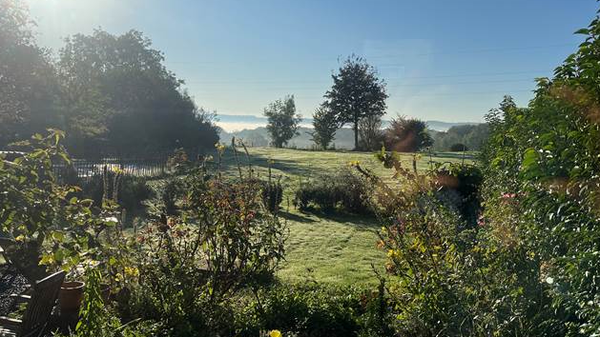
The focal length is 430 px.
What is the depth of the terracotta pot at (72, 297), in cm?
452.3
